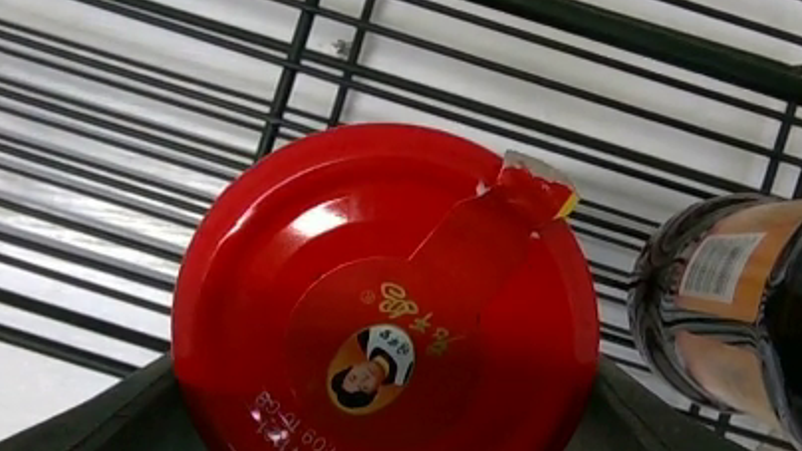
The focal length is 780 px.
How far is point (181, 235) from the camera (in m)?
0.39
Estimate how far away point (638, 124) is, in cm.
39.1
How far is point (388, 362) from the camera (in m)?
0.12
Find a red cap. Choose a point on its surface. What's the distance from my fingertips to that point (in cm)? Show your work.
Where the fingertips would meet: pixel (387, 359), depth ≈ 14.9 cm
Red cap: pixel (386, 314), depth ≈ 12.3 cm
Forward = object depth − fingertip depth = 12.3 − 14.9 = -2.6 cm
Right of the fingertips ≈ 0.1 cm
Down from the fingertips ≈ -1.0 cm
Distance = √(forward² + right² + down²) = √((-2.6)² + 0.1² + (-1.0)²) = 2.8 cm
